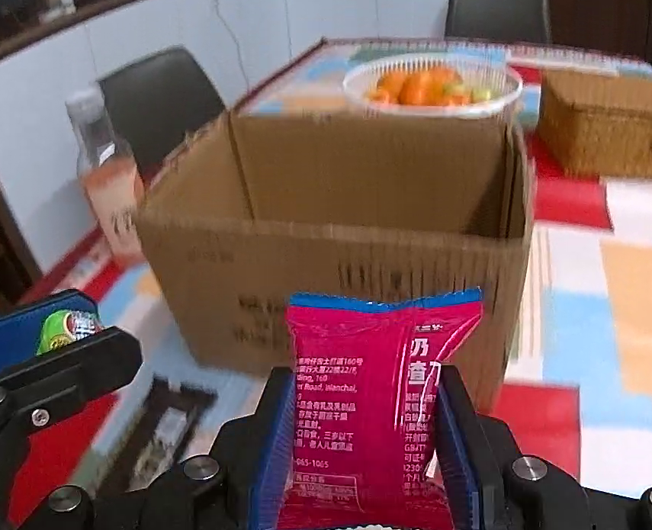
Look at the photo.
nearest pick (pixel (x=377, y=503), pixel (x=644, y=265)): pixel (x=377, y=503)
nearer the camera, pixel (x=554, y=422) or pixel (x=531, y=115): pixel (x=554, y=422)
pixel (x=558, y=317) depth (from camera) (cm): 35.8
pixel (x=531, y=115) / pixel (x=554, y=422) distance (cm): 55.0
